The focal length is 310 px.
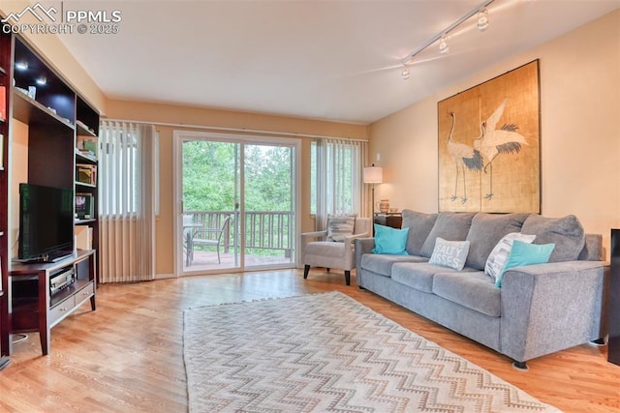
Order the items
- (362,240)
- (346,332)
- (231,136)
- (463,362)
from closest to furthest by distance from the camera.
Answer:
(463,362) → (346,332) → (362,240) → (231,136)

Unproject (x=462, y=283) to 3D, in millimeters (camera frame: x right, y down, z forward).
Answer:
(1135, 577, 2326)

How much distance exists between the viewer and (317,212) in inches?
199

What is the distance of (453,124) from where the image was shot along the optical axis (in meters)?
3.58

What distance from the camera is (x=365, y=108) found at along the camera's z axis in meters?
4.54

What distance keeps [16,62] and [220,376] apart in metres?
2.74

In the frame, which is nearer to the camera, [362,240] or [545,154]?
[545,154]

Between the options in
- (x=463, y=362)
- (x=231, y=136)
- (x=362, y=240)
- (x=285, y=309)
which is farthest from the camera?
(x=231, y=136)

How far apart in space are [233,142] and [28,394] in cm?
360

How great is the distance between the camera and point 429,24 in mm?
2396

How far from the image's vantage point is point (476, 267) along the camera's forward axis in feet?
9.27

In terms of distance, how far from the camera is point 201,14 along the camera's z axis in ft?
7.48

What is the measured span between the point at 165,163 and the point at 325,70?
2559mm

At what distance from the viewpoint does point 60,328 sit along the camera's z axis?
258 centimetres

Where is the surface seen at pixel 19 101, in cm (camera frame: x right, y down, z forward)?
(-201, -73, 217)

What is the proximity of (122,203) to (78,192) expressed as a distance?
0.56 meters

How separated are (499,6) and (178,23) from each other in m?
2.33

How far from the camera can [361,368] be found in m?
1.91

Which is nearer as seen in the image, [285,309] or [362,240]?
[285,309]

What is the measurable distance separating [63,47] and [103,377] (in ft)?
8.75

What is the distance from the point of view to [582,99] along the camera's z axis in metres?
2.45

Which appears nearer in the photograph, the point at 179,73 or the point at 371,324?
the point at 371,324

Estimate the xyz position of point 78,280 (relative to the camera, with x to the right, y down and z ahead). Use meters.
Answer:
(-2.25, 0.72, 3.05)
